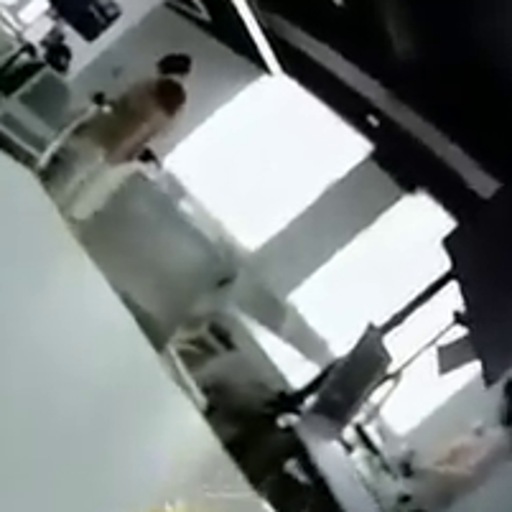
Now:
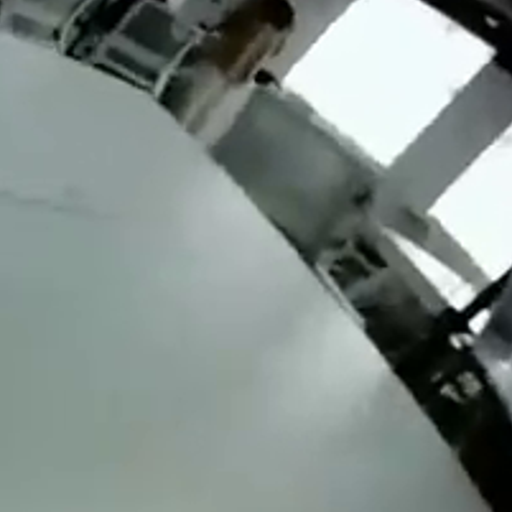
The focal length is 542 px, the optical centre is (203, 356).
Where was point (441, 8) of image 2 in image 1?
[329, 103]
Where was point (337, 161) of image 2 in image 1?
[204, 244]
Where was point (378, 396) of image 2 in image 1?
[202, 468]
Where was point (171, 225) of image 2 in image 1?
[35, 304]
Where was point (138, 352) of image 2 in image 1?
out of view
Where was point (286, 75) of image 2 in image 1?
[167, 155]
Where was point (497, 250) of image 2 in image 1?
[346, 339]
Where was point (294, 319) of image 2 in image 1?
[132, 394]
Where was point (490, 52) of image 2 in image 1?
[368, 148]
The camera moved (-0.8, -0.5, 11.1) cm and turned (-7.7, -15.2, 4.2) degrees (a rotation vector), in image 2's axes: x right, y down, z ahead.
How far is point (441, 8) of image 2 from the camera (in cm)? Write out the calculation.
Same point in image 1: (329, 103)
Lens distortion: too large to triangulate
Depth ≈ 397.0 cm
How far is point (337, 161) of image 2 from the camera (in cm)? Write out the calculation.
Same point in image 1: (204, 244)
Lens distortion: too large to triangulate
Depth ≈ 145.3 cm
